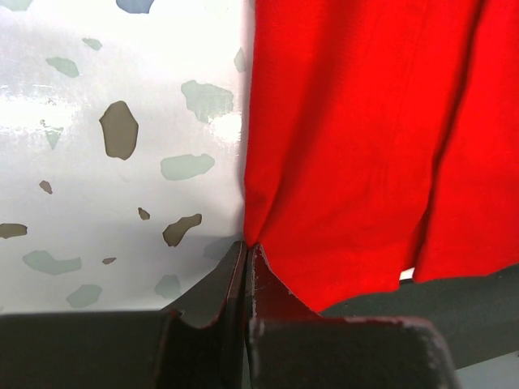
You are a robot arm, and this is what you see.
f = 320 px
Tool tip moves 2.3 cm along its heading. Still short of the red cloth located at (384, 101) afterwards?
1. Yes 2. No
1.
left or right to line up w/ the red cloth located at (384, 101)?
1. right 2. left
1.
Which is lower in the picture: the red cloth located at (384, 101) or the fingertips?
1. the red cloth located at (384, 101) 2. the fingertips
2.
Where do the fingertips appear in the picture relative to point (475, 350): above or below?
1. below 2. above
2.
